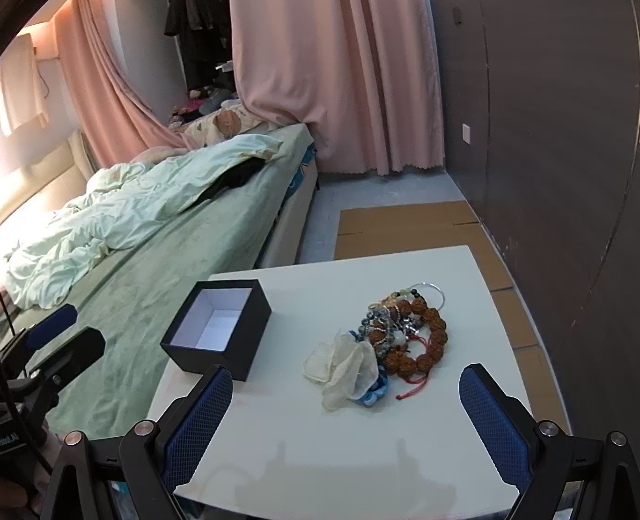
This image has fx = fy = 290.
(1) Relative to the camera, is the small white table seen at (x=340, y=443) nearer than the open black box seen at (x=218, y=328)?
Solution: yes
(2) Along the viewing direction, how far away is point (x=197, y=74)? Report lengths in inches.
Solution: 70.3 inches
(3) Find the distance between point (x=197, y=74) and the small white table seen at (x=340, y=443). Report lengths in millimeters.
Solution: 2483 millimeters
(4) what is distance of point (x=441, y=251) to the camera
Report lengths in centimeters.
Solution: 40.8 centimeters
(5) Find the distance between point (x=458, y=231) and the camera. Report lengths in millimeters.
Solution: 1168 millimeters
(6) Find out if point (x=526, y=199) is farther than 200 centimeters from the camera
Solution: no
